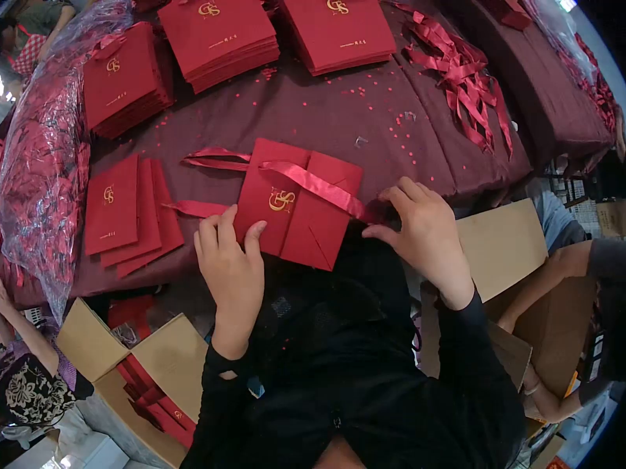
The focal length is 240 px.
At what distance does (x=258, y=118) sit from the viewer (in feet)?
0.986

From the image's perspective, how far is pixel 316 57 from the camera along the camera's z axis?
0.263 metres

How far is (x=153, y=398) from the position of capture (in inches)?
19.32

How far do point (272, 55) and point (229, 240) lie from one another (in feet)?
0.895

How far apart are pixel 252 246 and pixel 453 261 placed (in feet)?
0.763

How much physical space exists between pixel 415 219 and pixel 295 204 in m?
0.144

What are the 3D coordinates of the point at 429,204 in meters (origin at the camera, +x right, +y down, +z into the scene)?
(0.125, -0.032, 0.234)

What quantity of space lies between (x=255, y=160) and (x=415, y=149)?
0.221 metres

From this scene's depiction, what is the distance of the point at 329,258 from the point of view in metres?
0.306

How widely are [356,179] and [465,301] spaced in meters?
0.209

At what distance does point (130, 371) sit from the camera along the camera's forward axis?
1.685 ft

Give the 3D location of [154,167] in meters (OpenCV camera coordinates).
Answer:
(-0.229, -0.100, 0.285)

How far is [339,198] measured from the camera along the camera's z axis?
295 mm

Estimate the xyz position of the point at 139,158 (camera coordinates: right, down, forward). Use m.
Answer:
(-0.262, -0.119, 0.282)

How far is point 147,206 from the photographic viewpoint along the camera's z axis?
10.89 inches

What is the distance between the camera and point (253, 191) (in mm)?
290

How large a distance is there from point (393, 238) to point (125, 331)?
63.78 inches

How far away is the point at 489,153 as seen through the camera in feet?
0.979
